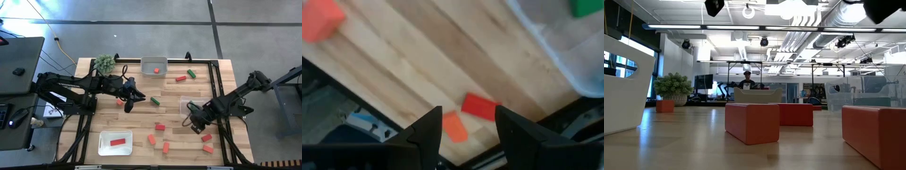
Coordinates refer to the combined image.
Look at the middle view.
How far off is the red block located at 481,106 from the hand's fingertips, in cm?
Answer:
About 14.9 cm from the red block located at 481,106.
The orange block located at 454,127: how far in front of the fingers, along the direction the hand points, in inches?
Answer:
Around 5.9 in to go.
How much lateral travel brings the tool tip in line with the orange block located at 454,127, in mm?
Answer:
Around 14 mm left.
